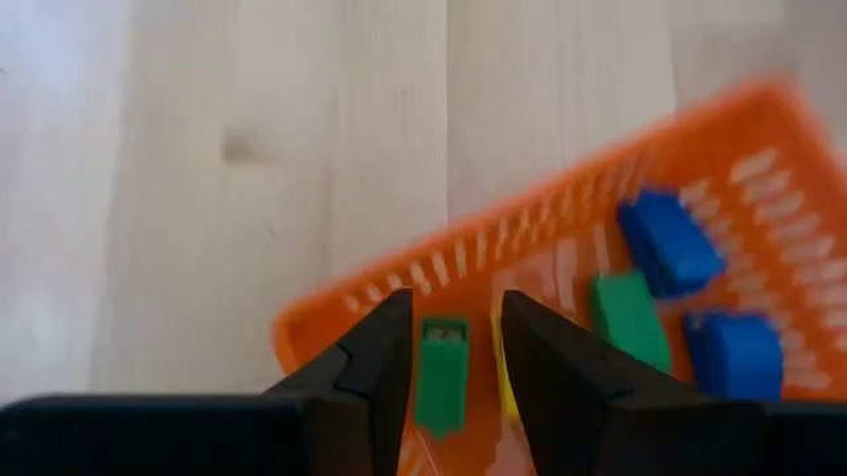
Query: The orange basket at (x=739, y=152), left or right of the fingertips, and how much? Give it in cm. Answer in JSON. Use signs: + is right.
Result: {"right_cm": 9}
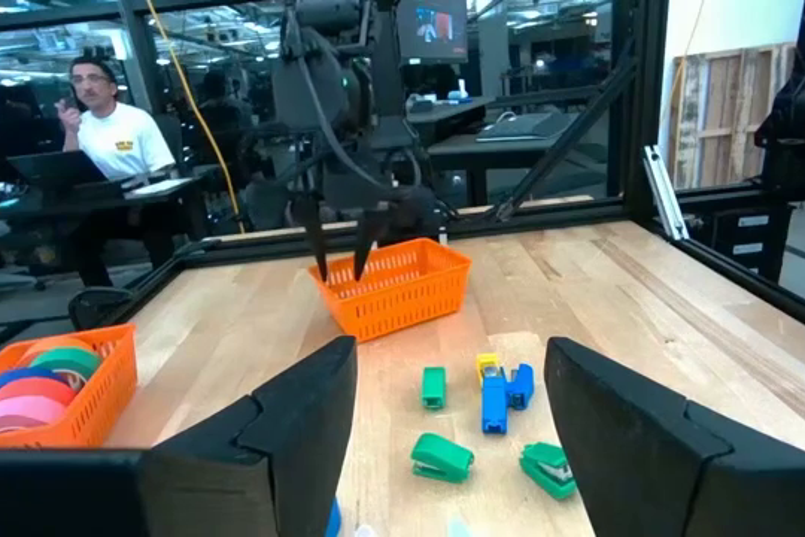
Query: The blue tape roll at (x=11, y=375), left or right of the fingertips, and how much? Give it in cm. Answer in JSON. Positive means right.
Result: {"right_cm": -32}
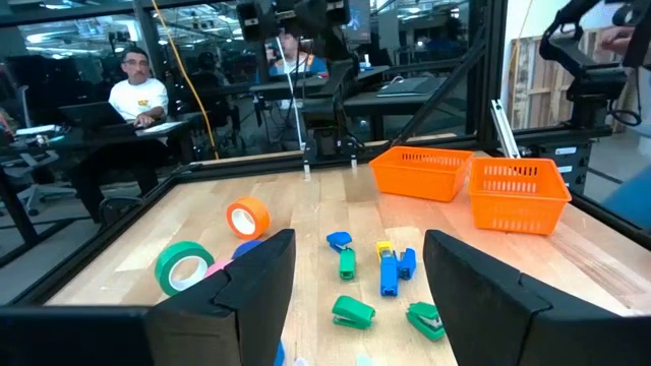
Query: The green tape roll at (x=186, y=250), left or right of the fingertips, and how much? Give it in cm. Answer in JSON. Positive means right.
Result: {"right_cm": -17}
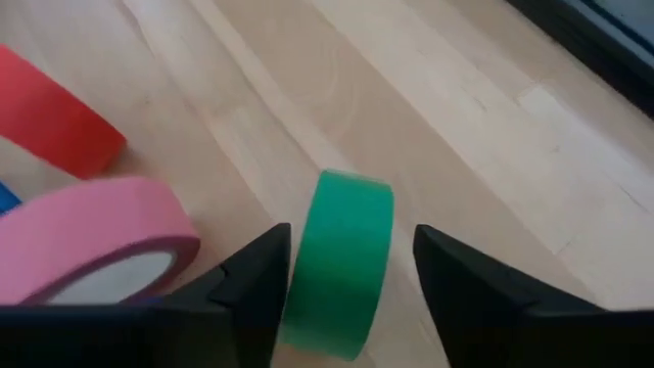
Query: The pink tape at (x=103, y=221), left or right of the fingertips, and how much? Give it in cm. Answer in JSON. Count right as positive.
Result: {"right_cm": -7}
